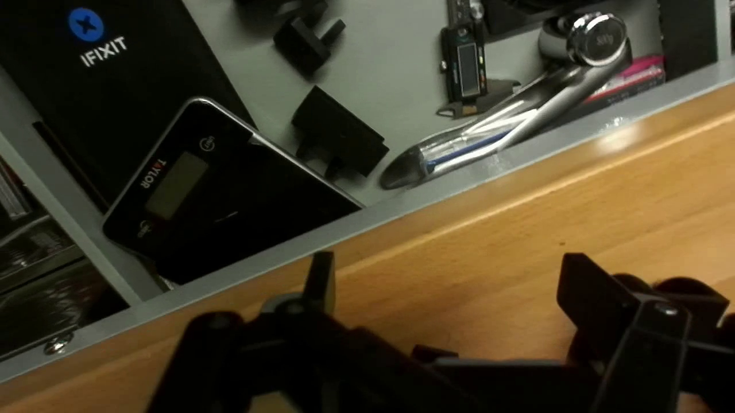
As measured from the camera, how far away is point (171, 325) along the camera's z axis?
277 millimetres

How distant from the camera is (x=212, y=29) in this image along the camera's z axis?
0.33 meters

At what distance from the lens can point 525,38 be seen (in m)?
0.35

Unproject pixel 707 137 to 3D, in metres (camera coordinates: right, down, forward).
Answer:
(0.187, -0.040, 0.234)

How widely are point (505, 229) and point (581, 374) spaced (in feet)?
0.53

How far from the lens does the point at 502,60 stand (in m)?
0.35

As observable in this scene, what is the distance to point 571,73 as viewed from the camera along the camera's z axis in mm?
334

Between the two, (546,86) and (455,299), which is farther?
(546,86)

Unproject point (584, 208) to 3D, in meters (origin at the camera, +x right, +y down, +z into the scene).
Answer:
(0.126, -0.001, 0.247)

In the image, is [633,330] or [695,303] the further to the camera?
[695,303]

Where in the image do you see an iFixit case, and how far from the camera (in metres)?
(109,85), 0.309 metres

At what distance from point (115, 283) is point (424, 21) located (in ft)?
1.08

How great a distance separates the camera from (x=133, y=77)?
0.31 metres

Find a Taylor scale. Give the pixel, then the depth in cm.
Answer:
[218, 189], 34.1 cm

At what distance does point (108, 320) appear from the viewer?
1.074ft

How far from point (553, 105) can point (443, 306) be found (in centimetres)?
18.8

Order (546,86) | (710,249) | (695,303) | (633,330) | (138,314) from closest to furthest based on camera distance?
(633,330), (695,303), (710,249), (138,314), (546,86)

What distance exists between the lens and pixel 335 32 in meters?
0.32

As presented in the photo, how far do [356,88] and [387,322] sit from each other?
0.20 metres
